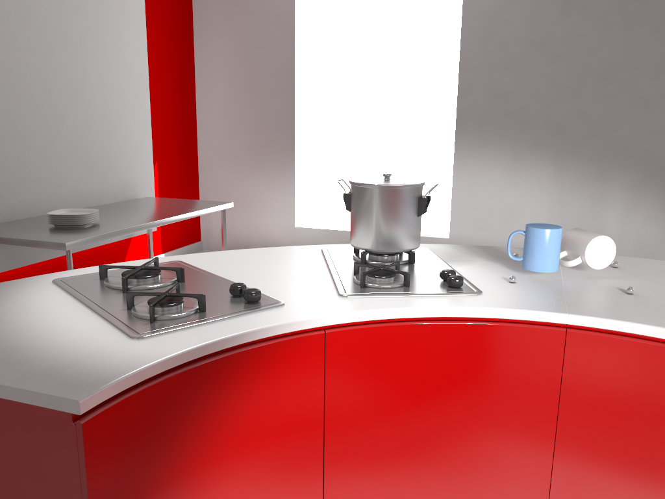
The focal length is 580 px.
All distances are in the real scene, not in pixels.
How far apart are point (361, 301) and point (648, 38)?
4.01 metres

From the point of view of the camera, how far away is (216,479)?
0.97 m

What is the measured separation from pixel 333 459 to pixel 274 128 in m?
4.35

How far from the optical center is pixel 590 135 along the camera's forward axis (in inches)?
171

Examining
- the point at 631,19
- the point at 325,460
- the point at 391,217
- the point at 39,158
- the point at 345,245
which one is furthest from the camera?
the point at 631,19

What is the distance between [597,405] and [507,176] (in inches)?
147

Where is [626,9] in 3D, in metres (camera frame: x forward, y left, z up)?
(4.10, -2.09, 1.71)

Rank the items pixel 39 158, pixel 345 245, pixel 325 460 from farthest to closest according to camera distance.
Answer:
1. pixel 39 158
2. pixel 345 245
3. pixel 325 460

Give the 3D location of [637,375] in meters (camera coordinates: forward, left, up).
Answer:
(1.04, -0.55, -0.23)

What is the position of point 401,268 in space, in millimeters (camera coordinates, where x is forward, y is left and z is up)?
(1381, -164, -44)

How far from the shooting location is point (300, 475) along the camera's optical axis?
1.09 meters

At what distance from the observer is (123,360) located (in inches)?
32.9

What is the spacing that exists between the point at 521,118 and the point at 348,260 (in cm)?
350

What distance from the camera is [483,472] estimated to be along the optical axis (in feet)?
3.84

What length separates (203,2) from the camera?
5151 mm

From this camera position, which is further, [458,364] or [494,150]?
[494,150]

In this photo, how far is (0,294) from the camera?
1144mm

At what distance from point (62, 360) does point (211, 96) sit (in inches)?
189

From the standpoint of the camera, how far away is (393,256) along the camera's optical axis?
4.75 feet

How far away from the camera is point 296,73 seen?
5026mm

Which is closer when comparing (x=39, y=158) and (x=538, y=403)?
(x=538, y=403)

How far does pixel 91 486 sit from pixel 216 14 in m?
5.05

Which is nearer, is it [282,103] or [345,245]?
[345,245]
